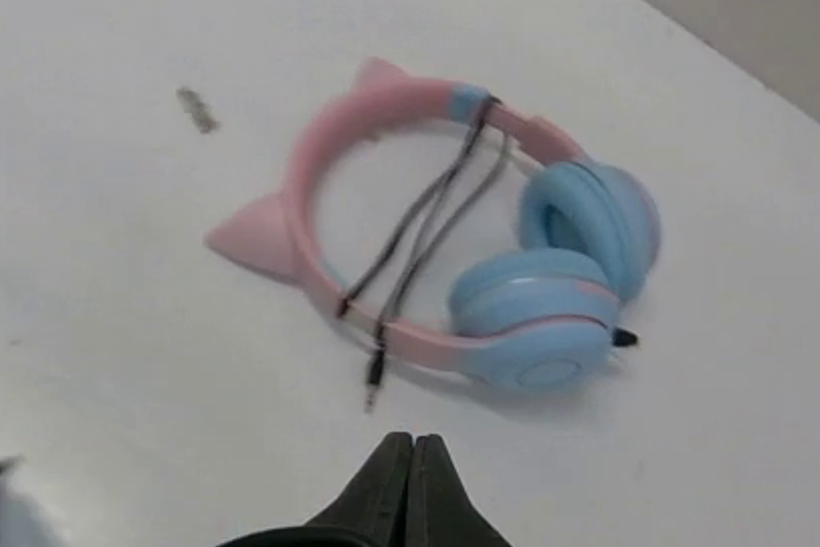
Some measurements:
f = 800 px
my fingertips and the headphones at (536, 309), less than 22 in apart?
yes
